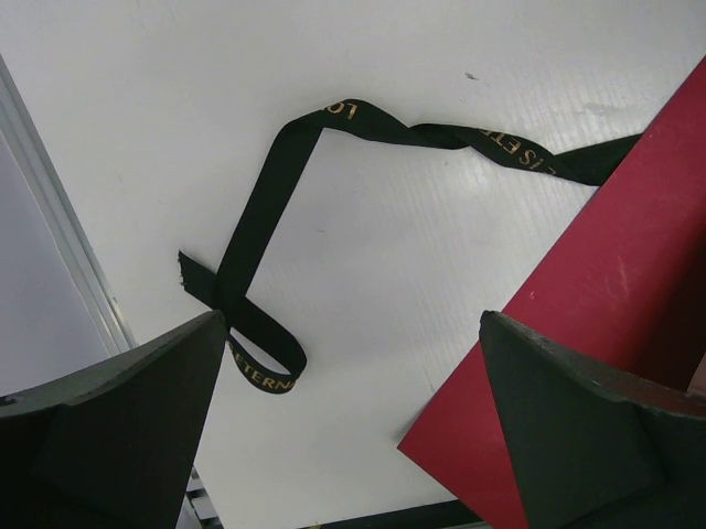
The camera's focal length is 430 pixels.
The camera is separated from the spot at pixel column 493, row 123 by 0.252 metres.
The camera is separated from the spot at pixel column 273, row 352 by 0.310 metres.
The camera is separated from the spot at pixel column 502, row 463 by 0.298 metres.
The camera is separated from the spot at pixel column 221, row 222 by 0.299 metres.
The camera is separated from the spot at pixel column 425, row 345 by 0.291 metres.
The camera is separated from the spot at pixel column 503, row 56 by 0.243 metres.
